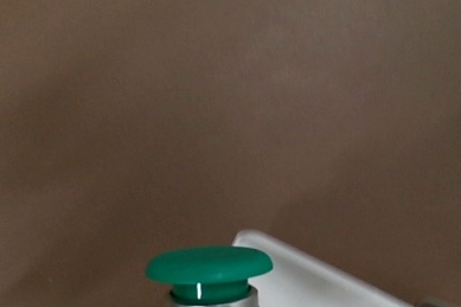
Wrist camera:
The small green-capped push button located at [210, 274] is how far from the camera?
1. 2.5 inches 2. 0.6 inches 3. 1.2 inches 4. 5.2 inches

4

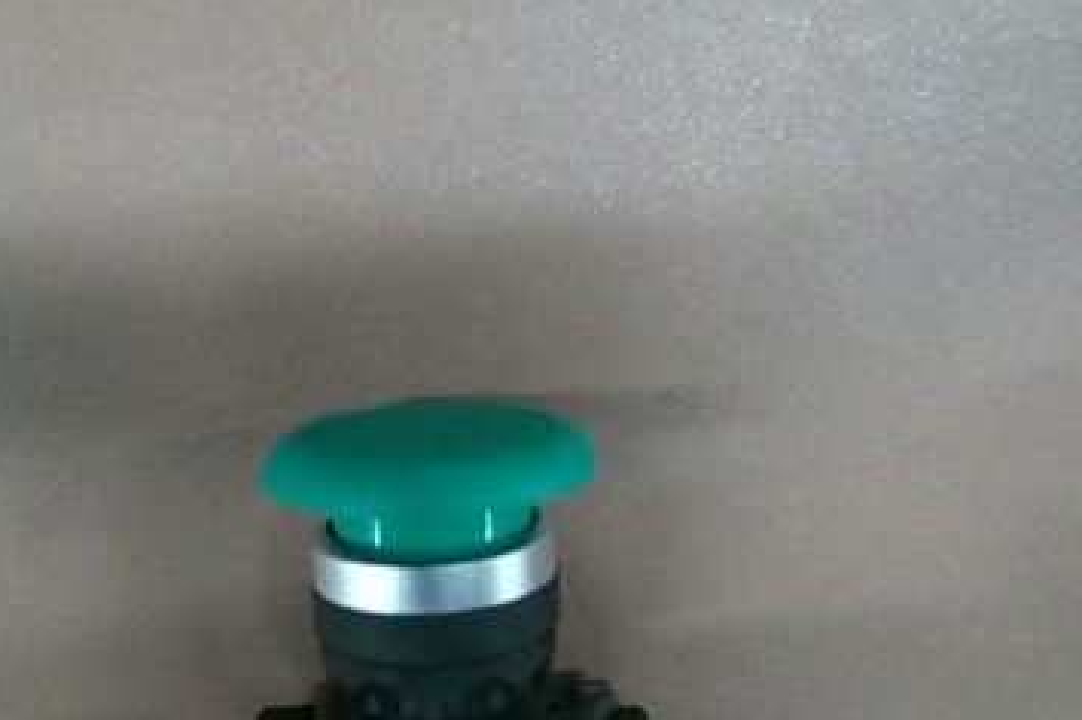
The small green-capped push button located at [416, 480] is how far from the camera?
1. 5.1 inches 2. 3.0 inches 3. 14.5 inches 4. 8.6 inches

1

